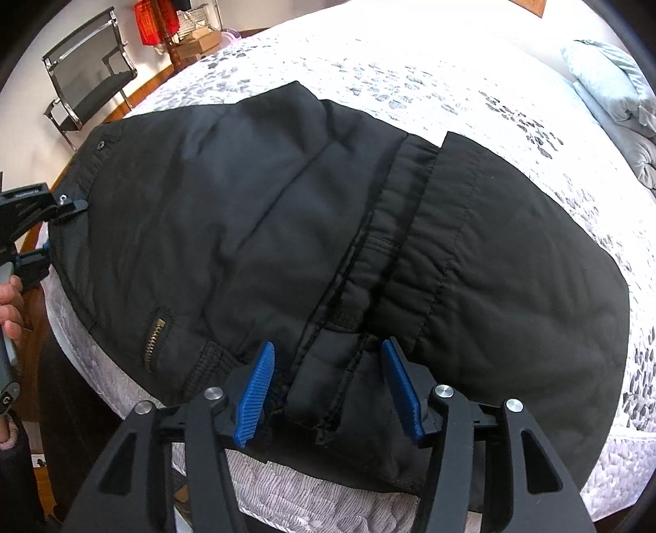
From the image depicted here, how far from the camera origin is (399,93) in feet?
0.829

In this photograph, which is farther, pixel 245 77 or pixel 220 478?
pixel 245 77

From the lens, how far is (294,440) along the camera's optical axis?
0.361 ft

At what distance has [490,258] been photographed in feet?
0.347

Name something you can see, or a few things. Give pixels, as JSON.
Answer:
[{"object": "bundled light blue-grey blanket", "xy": [615, 94]}, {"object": "bed", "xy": [471, 61]}]

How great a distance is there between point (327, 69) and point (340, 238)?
0.335 m

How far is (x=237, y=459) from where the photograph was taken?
0.396 feet

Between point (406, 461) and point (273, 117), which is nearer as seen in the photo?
point (406, 461)

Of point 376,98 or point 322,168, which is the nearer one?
point 322,168

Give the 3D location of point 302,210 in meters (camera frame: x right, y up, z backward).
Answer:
(-0.013, 0.036, -0.129)

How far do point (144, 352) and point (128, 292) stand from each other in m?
0.040

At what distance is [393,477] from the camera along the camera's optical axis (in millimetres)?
92

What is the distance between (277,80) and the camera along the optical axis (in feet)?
0.871

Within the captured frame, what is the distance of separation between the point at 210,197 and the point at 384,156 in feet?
0.353

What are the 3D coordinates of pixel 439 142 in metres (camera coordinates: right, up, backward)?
(0.115, 0.141, -0.214)

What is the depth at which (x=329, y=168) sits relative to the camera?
139 mm

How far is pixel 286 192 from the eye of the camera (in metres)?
0.134

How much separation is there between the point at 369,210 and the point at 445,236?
4.1 cm
